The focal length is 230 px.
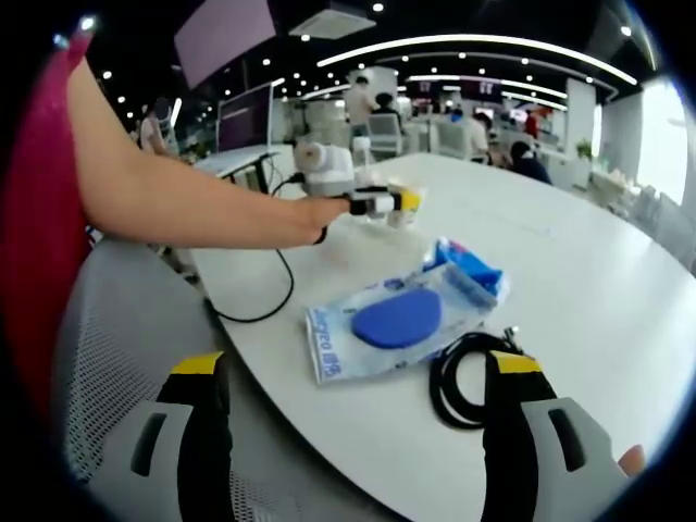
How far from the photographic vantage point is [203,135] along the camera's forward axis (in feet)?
11.260

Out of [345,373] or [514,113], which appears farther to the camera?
[514,113]

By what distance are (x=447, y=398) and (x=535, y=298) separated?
0.216 meters

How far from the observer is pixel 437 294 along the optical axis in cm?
27.5

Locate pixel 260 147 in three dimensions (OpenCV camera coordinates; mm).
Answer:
(-301, -357, 651)

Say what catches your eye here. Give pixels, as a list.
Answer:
- coiled black cable (463, 375)

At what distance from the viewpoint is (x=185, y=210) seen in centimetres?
17.2

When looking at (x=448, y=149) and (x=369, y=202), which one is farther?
(x=448, y=149)

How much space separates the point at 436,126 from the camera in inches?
96.29

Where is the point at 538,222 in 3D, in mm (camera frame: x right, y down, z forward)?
(481, -88, 448)

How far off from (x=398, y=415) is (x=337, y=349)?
9.5 centimetres

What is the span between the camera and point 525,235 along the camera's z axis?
0.403 meters

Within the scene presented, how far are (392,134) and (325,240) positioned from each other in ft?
8.594

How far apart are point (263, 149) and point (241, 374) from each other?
0.659 m

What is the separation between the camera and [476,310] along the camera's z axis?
9.17 inches

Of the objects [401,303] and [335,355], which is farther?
[401,303]

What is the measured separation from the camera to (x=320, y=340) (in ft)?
0.764

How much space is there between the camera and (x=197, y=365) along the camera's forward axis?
0.256 ft
